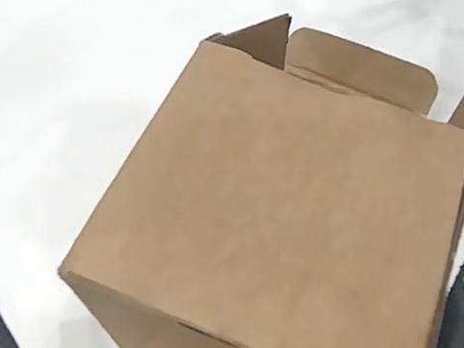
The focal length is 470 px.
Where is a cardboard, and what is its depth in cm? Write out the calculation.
Pixel: (269, 245)
Edges: (118, 172), (448, 273)
Apparent size = √((448 − 118)² + (273 − 172)²) = 345 px
Real size ≈ 8.2 cm
Distance from the camera = focal length × real size ÷ apparent size = 470 × 8.2 ÷ 345 = 11.2 cm
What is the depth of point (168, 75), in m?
0.24
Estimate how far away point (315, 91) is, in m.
0.13
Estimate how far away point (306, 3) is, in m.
0.27
